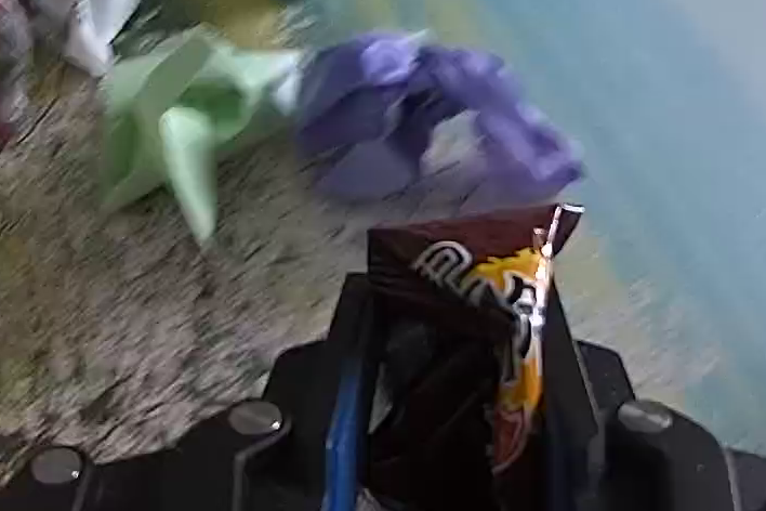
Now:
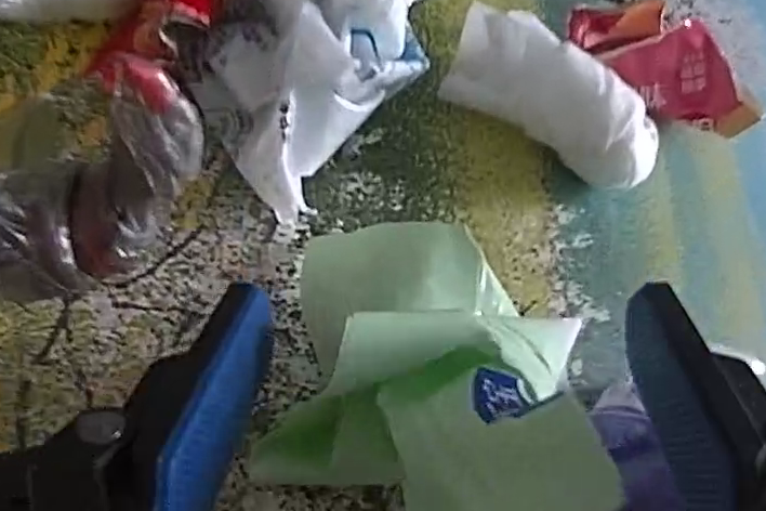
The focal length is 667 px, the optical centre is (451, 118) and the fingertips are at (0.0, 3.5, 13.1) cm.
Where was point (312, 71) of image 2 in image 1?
out of view
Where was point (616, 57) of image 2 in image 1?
out of view
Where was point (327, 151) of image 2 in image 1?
[117, 23]
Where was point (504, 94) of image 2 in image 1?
out of view
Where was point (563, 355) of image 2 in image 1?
[268, 73]
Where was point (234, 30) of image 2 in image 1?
out of view
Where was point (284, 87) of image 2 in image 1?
out of view
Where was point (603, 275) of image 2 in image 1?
[325, 36]
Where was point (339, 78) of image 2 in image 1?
out of view
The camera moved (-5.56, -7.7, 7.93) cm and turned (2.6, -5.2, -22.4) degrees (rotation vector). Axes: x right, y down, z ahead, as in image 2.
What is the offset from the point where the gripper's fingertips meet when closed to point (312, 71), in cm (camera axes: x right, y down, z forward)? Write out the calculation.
Match in image 1: out of view, so can't triangulate
Estimated depth ≈ 15.2 cm
Right of the camera = (x − centre x) × depth / focal length = (312 − 451) × 15.2 / 667 = -3.2 cm
Down from the camera = (y − centre y) × depth / focal length = (71 − 118) × 15.2 / 667 = -1.1 cm
From the fingertips = (right, down, depth) − fingertips = (-3.2, -1.1, 15.2) − (0.0, 3.5, 13.1) = (-3.2, -4.6, 2.1) cm
If I closed now, would that point be between the fingertips? no
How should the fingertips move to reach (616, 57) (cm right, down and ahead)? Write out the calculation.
Match in image 1: out of view, so can't triangulate
Estimated depth ≈ 21.7 cm
Right of the camera = (x − centre x) × depth / focal length = (616 − 451) × 21.7 / 667 = 5.4 cm
Down from the camera = (y − centre y) × depth / focal length = (57 − 118) × 21.7 / 667 = -2.0 cm
From the fingertips = (right, down, depth) − fingertips = (5.4, -2.0, 21.7) − (0.0, 3.5, 13.1) = (5.4, -5.5, 8.6) cm
If I closed now, would that point be between the fingertips? no
